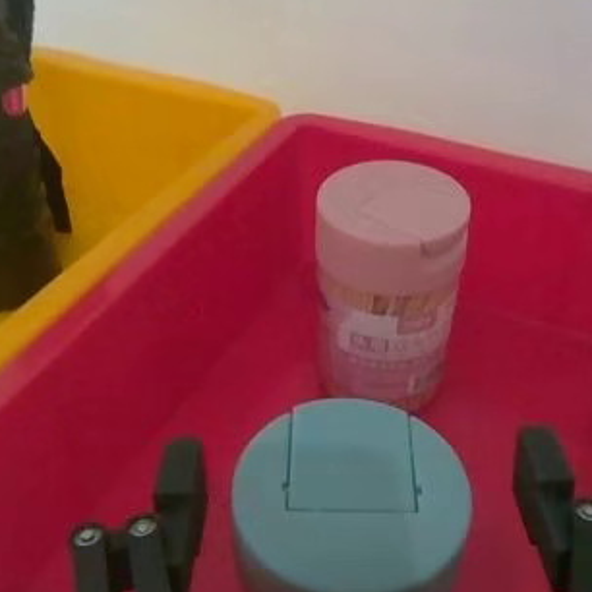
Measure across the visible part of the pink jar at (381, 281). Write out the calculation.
True span ≈ 4.6 cm
Endpoints: (318, 274), (457, 291)
Span in the image = √((457 - 318)² + (291 - 274)²) = 140 px
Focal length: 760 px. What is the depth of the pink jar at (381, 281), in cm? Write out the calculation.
Distance = focal length × true span / span in the image = 760 × 4.6 / 140 = 25.0 cm
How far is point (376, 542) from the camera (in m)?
0.15
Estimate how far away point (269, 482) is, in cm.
15.6
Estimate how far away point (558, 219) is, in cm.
29.1
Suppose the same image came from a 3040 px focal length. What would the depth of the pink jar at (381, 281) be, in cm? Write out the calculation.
Distance = focal length × true span / span in the image = 3040 × 4.6 / 140 = 99.9 cm
